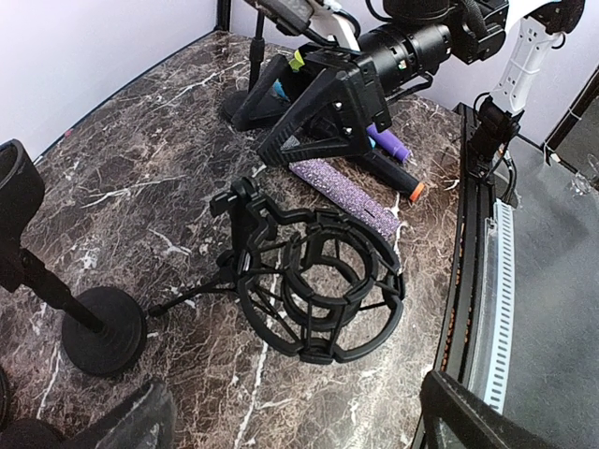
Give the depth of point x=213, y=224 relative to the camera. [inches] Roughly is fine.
I'd say 17 inches.

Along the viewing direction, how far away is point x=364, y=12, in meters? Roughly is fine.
0.68 meters or so.

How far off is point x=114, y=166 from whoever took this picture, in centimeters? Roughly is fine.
Depth: 46 centimeters.

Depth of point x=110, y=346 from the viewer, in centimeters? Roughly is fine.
It's roughly 30 centimeters from the lens.

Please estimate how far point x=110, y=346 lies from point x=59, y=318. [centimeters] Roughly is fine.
Roughly 9 centimeters in a straight line.

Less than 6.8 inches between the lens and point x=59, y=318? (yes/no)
No.

